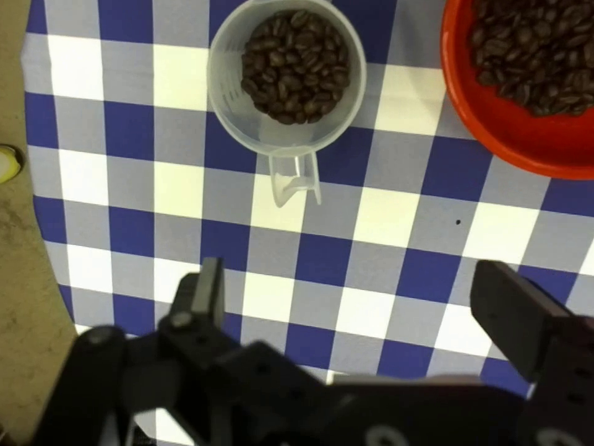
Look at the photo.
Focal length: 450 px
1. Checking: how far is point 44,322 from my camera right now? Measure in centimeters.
Its depth is about 134.8cm.
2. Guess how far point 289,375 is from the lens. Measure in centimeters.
Looks like 8.9cm.
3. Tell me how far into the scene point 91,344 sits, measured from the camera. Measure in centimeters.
Close to 9.9cm.
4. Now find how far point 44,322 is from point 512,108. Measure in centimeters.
Close to 144.3cm.
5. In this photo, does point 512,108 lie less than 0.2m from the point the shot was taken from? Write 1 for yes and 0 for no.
0
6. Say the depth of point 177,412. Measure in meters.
That's 0.112m.
